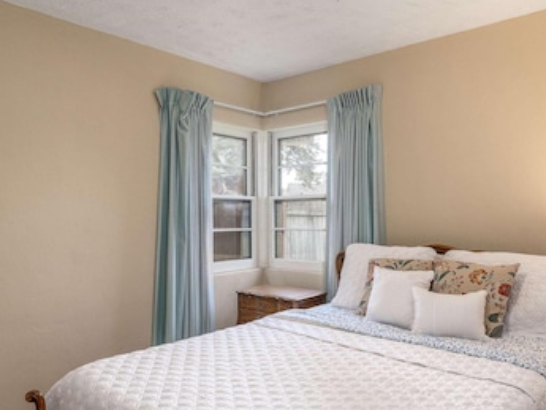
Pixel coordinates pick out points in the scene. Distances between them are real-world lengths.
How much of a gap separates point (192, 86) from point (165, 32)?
0.60m

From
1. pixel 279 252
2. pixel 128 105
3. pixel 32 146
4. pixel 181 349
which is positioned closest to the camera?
pixel 181 349

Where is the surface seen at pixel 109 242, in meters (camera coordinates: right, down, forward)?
(-1.11, 0.26, 3.07)

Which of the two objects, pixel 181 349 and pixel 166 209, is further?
pixel 166 209

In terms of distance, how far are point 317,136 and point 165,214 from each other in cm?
149

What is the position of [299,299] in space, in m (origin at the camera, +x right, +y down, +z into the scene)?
(0.20, 0.71, 3.40)

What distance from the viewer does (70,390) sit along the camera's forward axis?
175 cm

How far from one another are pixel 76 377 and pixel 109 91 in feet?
6.47

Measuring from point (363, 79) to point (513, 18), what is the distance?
1.06 metres

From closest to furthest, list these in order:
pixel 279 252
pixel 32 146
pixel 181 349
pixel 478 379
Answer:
pixel 478 379 → pixel 181 349 → pixel 32 146 → pixel 279 252

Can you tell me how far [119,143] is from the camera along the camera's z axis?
3136 mm

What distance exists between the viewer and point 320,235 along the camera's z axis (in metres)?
3.94

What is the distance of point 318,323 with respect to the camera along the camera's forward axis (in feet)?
8.43

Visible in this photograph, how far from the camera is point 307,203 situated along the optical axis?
13.2 feet

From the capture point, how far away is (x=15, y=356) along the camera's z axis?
260 cm

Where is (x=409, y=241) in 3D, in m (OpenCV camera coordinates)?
(0.97, 0.26, 3.30)

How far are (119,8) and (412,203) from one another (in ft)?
7.53

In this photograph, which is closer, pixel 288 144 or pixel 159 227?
pixel 159 227

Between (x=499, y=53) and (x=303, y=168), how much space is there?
174 cm

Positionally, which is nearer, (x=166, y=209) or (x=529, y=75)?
(x=529, y=75)

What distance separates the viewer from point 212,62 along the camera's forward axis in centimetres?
368

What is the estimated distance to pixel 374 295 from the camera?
2.63 metres

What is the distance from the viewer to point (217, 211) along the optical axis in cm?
393
